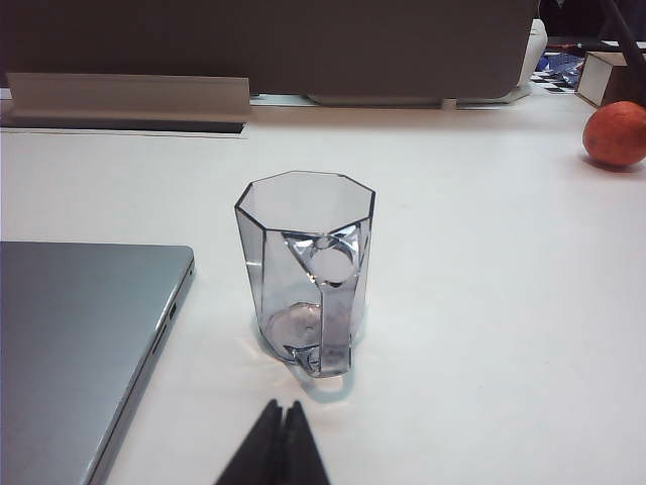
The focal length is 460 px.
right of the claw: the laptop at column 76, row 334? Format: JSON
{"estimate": false}
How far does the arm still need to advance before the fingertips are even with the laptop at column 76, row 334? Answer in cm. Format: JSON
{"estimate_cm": 14.6}
